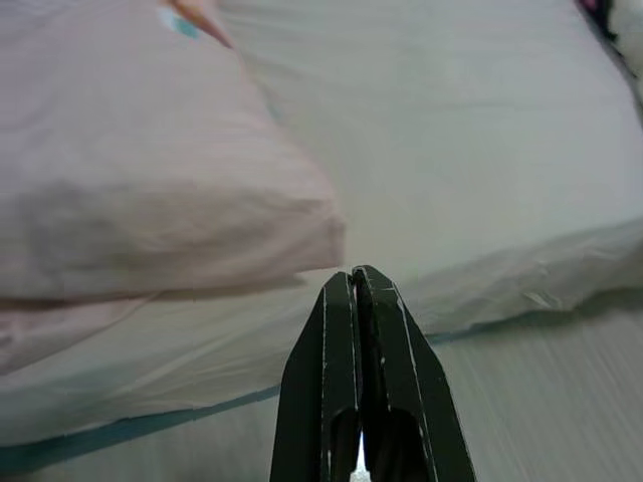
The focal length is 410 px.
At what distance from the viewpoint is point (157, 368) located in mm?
349

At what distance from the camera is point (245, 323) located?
35.7 centimetres

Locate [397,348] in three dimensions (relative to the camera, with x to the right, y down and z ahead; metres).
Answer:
(0.013, 0.020, 0.073)

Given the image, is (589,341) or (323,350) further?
(589,341)

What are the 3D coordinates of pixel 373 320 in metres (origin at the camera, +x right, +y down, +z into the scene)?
(0.009, 0.016, 0.078)

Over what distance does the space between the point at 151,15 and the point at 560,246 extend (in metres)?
0.50

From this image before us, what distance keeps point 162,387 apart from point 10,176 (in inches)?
8.98

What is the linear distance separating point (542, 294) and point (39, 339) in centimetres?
60.7

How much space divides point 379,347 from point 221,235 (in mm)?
230

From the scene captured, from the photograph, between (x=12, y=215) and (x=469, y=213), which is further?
(x=469, y=213)

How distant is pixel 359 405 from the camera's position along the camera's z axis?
66mm

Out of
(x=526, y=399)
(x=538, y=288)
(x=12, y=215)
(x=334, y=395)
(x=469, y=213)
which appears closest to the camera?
(x=334, y=395)

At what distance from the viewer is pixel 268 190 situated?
28.1 centimetres

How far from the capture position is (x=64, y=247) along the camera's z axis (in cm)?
25.1

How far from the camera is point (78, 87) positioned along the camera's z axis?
264 millimetres

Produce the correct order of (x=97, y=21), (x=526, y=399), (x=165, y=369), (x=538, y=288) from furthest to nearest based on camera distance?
(x=526, y=399) > (x=538, y=288) > (x=165, y=369) > (x=97, y=21)

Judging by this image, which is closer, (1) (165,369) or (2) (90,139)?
(2) (90,139)

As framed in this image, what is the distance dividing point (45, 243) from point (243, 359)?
0.659 feet

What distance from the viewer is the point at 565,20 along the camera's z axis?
0.75m

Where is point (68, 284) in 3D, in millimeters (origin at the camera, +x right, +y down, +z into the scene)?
(-174, 31, 273)

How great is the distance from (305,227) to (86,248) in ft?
0.48

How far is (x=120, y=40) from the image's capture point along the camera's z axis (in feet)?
0.97

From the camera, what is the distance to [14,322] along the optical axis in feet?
0.92
